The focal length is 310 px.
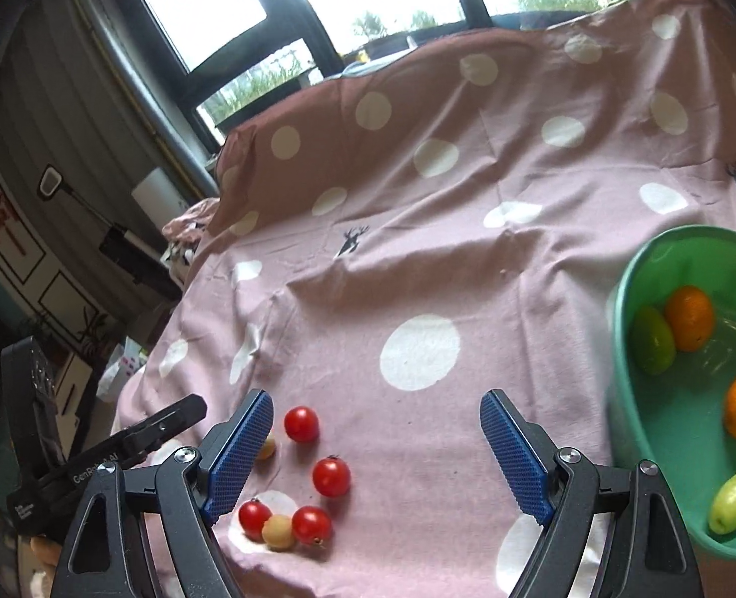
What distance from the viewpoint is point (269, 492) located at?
0.210 meters

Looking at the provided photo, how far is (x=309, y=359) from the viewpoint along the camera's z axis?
0.296m

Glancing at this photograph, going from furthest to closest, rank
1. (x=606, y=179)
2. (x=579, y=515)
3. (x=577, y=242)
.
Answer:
(x=606, y=179) > (x=577, y=242) > (x=579, y=515)

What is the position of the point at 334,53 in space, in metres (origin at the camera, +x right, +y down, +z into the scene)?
(-0.130, -0.906, 0.869)

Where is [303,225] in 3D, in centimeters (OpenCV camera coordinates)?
(-10.7, -12.2, 49.5)

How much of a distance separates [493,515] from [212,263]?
592mm

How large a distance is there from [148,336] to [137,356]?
793 mm

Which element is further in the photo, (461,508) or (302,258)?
(302,258)

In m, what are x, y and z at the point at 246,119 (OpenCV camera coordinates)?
(-0.541, -0.795, 1.128)

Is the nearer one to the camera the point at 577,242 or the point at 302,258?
the point at 577,242

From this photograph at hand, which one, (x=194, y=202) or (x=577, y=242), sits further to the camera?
(x=194, y=202)

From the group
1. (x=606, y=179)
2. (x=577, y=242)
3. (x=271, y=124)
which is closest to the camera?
(x=577, y=242)

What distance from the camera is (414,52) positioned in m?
0.418

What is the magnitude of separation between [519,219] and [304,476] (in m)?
0.315

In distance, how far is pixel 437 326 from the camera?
0.843 ft

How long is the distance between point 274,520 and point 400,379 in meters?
0.149

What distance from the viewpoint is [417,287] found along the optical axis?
0.917 feet

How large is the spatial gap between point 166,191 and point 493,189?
1133mm

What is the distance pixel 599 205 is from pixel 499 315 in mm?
191

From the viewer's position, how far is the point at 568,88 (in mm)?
323

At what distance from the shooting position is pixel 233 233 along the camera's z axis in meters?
0.582

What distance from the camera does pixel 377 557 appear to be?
14.6 centimetres

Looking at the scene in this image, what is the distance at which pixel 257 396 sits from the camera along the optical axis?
10.7cm
